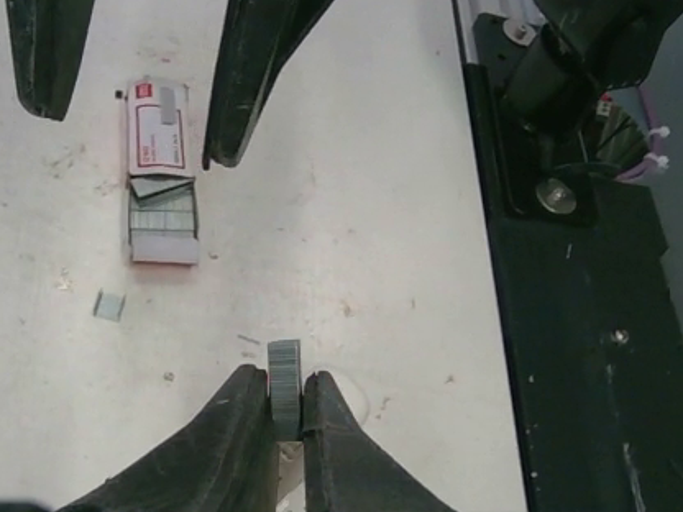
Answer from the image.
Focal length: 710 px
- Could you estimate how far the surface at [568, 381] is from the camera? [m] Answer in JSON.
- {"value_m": 0.426}
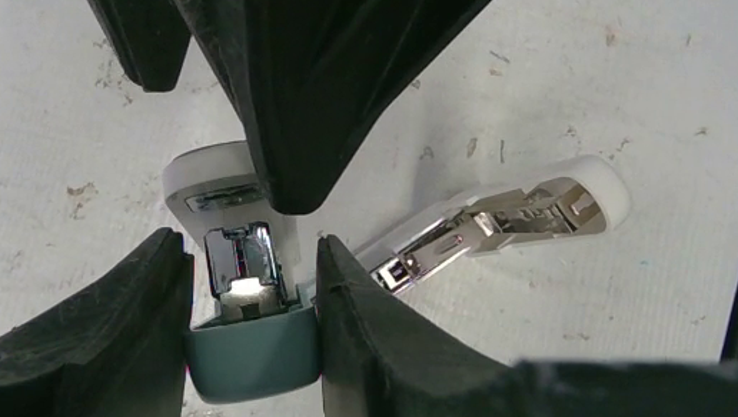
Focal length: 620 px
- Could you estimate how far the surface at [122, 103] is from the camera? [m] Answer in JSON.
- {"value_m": 0.311}
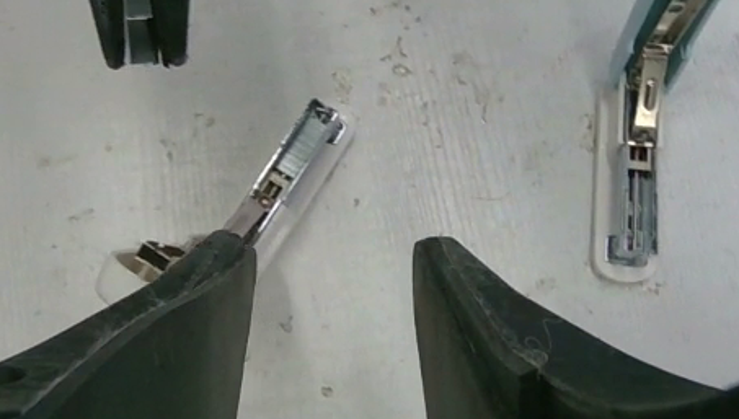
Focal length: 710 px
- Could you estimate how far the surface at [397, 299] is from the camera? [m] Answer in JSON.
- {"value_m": 0.357}
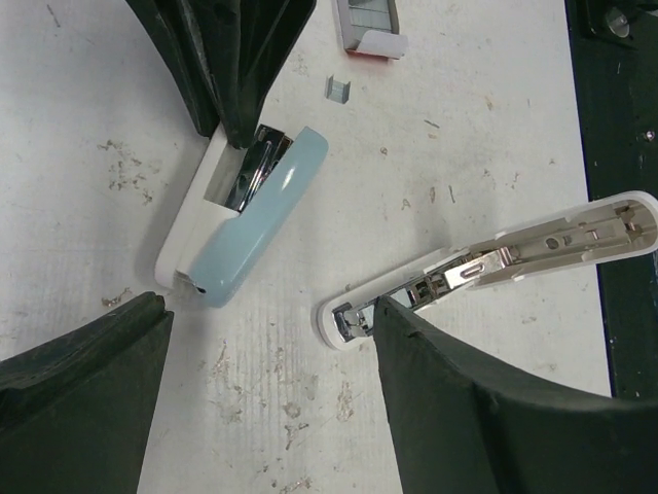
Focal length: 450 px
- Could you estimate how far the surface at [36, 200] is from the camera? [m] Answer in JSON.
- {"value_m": 0.199}
